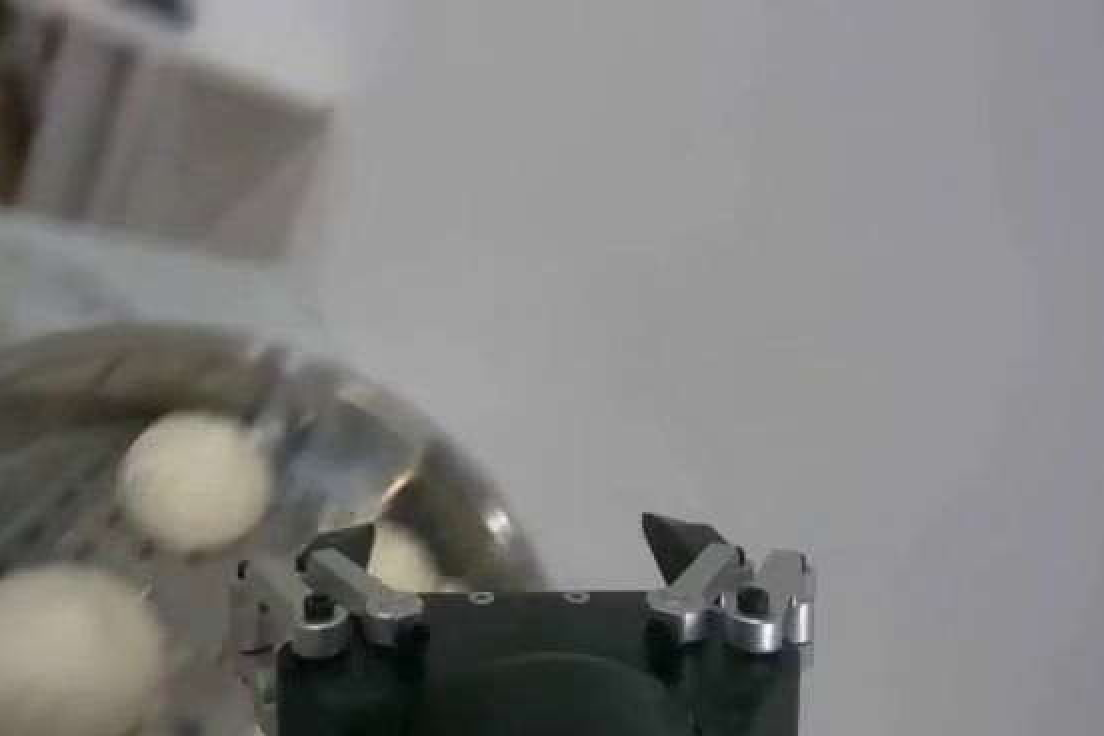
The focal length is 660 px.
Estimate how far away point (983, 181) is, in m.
0.378
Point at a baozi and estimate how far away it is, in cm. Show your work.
Pixel: (195, 481)
Opposite edges: (144, 533), (247, 430)
Size in the image = √((247 − 144)² + (533 − 430)²) = 146 px
Physical size ≈ 7.4 cm
Depth = focal length × physical size ÷ size in the image = 660 × 7.4 ÷ 146 = 33.5 cm
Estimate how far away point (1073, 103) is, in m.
0.352
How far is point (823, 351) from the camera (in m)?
0.434
